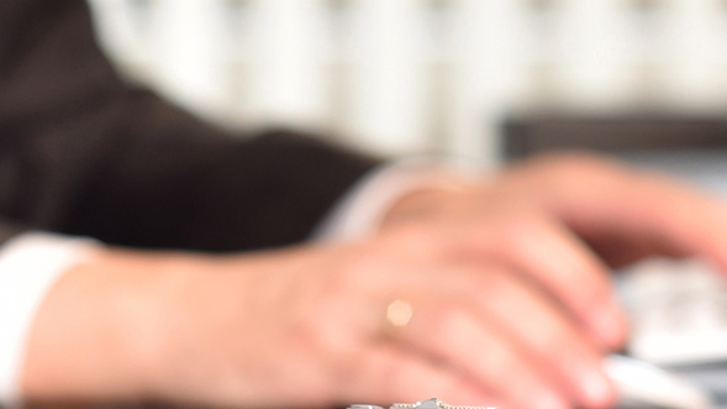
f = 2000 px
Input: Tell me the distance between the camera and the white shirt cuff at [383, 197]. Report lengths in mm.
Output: 873 mm.
